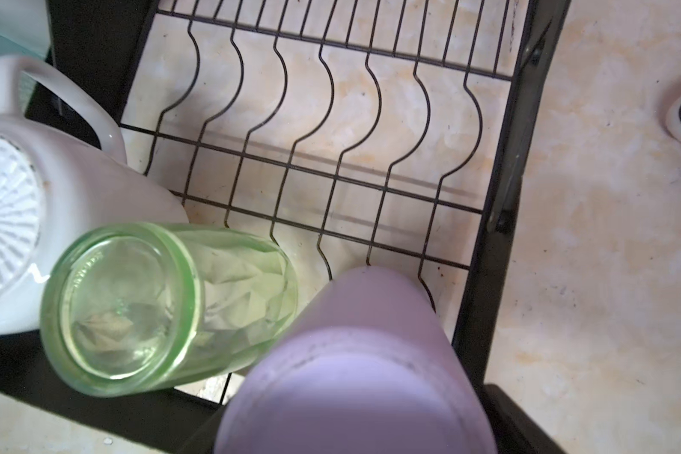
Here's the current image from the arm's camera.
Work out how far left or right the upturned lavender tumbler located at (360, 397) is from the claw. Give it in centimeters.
left: 0.1
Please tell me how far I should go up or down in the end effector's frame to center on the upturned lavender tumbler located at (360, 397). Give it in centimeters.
up: 3.4
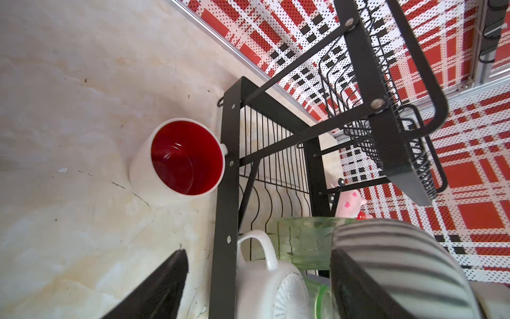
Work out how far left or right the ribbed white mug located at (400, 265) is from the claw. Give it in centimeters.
right: 8.7
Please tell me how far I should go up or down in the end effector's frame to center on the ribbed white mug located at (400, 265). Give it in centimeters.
down: 1.6
